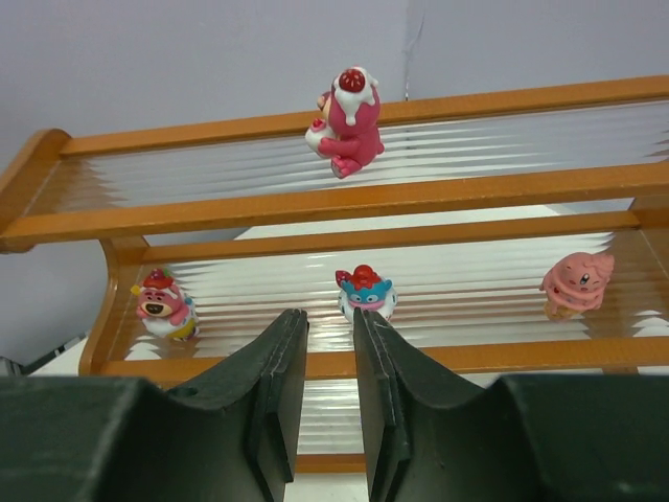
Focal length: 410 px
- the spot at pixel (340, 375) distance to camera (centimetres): 31.2
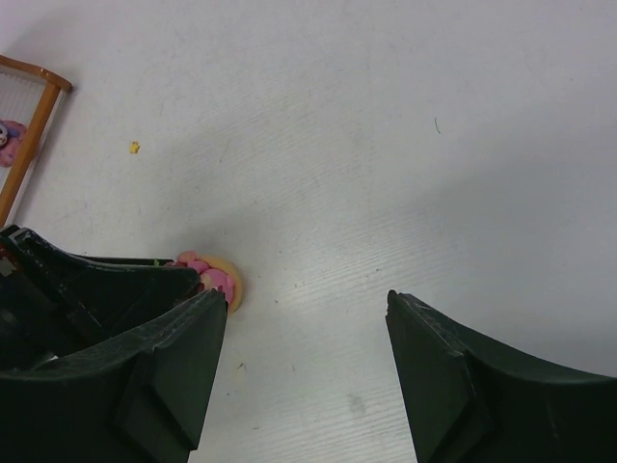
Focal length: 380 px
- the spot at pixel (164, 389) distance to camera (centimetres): 8.6
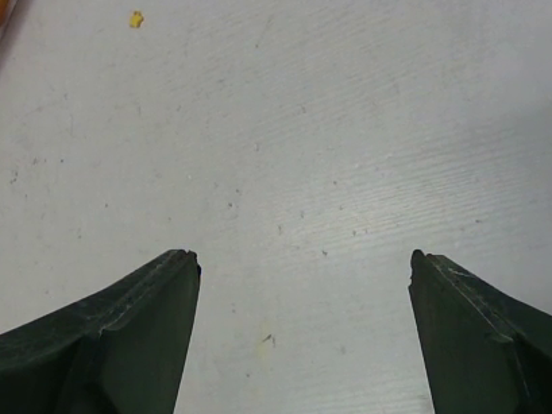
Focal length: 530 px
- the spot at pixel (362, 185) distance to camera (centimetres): 30.2
